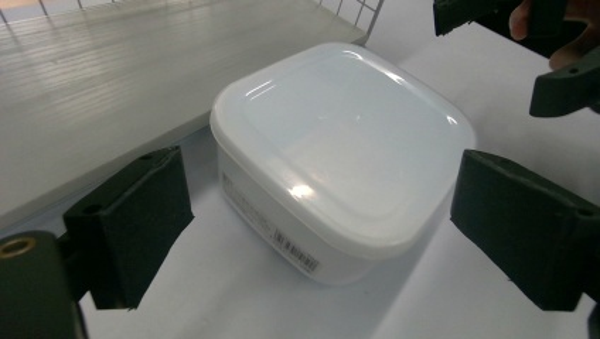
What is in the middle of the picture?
It is a white, squarish food-storage-style box with a lid.

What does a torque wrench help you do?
It helps you tighten a bolt or nut to a set torque.

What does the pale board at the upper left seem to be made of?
It looks like wood with a pale, whitish grain.

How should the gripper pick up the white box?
Squeeze gently on opposite sides.

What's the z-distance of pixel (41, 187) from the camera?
Looks like 6 inches.

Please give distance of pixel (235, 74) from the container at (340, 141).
About 5 inches apart.

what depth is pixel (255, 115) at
6 inches or so.

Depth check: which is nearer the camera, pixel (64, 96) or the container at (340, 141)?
I'd say the container at (340, 141).

